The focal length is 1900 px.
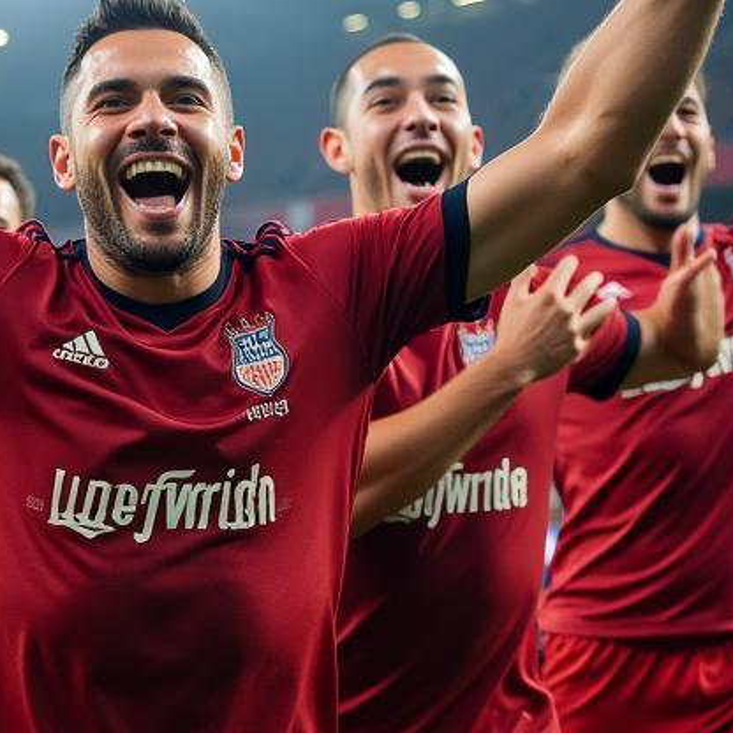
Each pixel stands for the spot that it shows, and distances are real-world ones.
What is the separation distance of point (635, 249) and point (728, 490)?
721 mm

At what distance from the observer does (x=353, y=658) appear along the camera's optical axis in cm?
363

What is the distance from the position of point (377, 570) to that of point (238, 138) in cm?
95

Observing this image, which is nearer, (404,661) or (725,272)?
(404,661)

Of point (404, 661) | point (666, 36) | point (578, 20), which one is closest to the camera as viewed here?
point (666, 36)

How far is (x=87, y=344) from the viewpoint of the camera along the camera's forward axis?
281cm

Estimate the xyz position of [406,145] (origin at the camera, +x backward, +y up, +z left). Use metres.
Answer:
(-4.06, 0.46, -0.08)

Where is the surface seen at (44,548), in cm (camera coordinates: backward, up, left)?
(-274, -27, 47)

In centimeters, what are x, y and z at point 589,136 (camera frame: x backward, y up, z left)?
(-277, 33, -32)

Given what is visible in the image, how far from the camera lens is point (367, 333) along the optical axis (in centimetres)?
298

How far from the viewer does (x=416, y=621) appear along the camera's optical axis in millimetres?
3641

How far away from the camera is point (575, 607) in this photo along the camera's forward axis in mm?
4681

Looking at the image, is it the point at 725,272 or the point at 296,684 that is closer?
the point at 296,684

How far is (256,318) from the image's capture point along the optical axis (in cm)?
292

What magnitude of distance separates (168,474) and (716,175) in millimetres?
35566

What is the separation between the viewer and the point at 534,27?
44.7m

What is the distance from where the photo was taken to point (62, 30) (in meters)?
46.8

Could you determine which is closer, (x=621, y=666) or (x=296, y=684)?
(x=296, y=684)

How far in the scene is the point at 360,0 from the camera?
46.5 meters

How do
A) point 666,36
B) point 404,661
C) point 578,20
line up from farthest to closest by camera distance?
point 578,20, point 404,661, point 666,36

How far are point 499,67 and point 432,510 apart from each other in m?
41.1

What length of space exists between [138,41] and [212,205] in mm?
313

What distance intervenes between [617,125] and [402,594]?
122 cm
